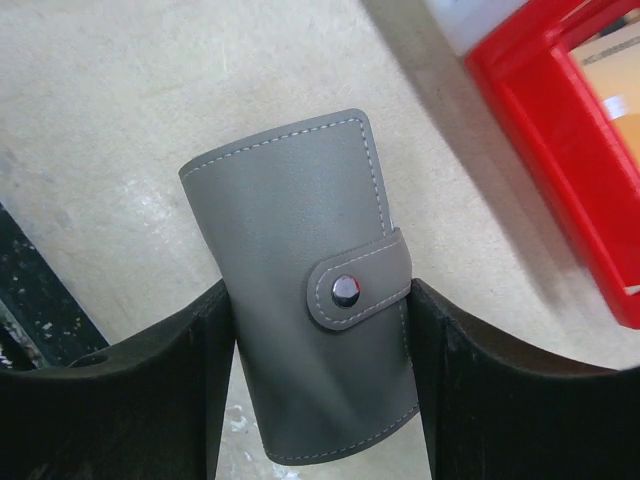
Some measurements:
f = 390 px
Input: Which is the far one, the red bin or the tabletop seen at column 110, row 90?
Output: The tabletop
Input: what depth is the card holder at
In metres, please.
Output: Roughly 0.116 meters
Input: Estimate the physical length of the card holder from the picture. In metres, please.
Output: Roughly 0.103 meters
